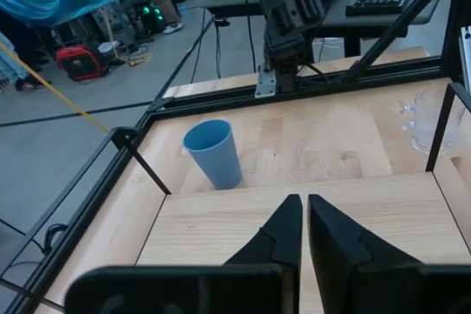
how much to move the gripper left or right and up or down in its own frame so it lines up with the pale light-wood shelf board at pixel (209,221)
It's 10.9cm left and 16.3cm down in the gripper's frame.

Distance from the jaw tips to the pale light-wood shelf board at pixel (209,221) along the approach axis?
Something like 24.8cm.

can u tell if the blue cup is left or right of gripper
I'd say left.

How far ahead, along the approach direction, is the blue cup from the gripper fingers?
31.1cm more.

